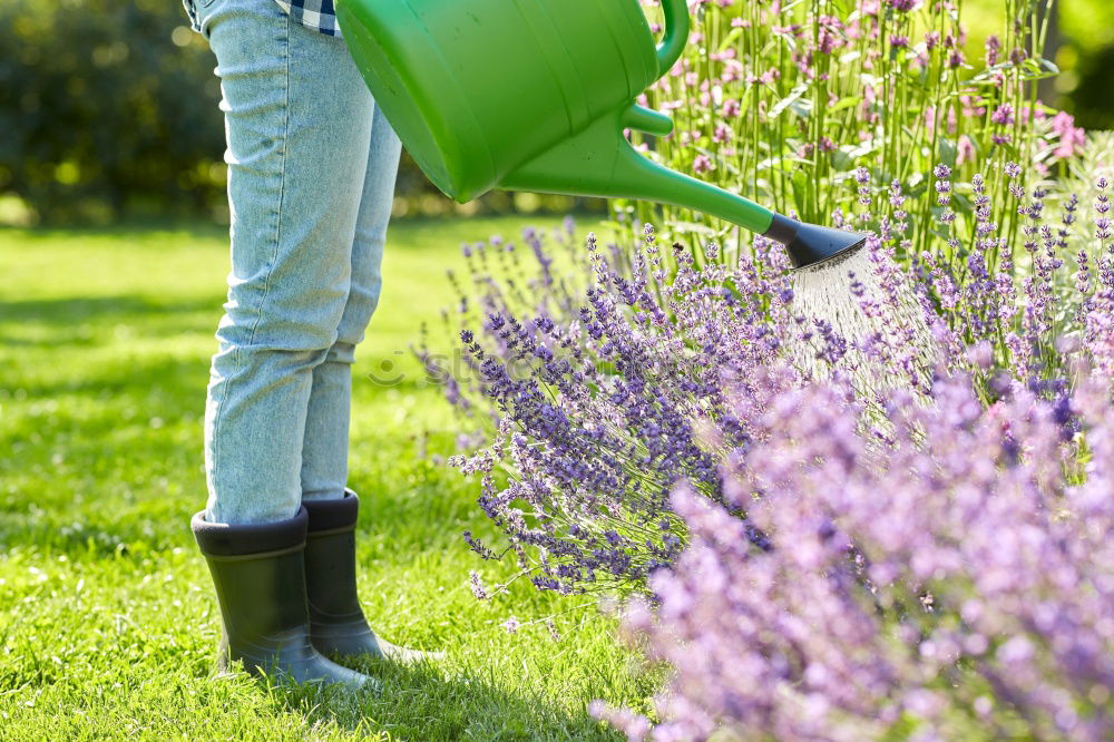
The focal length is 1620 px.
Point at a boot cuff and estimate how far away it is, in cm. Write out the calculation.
Position in the image: (248, 536)
Edge pixels: (194, 537), (305, 531)
Size in pixels = √((305 − 194)² + (537 − 531)²) = 111 px
Real size ≈ 13.3 cm
Depth = focal length × real size ÷ size in pixels = 1620 × 13.3 ÷ 111 = 194.1 cm
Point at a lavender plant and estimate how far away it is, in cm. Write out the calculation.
Position in the image: (616, 409)
Edge pixels: (519, 563), (763, 242)
Size in pixels = √((763 − 519)² + (563 − 242)²) = 403 px
Real size ≈ 47.9 cm
Depth = focal length × real size ÷ size in pixels = 1620 × 47.9 ÷ 403 = 192.6 cm
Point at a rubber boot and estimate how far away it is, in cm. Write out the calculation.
Position in the image: (266, 599)
Edge pixels: (202, 513), (306, 682)
Size in pixels = √((306 − 202)² + (682 − 513)²) = 198 px
Real size ≈ 24.2 cm
Depth = focal length × real size ÷ size in pixels = 1620 × 24.2 ÷ 198 = 198.0 cm
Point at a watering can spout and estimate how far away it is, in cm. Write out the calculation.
Position in the image: (663, 185)
Edge pixels: (539, 155), (857, 245)
Size in pixels = √((857 − 539)² + (245 − 155)²) = 330 px
Real size ≈ 36.5 cm
Depth = focal length × real size ÷ size in pixels = 1620 × 36.5 ÷ 330 = 179.2 cm
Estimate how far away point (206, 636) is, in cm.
212.9
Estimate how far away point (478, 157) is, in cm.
170.1
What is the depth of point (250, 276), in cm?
191.6
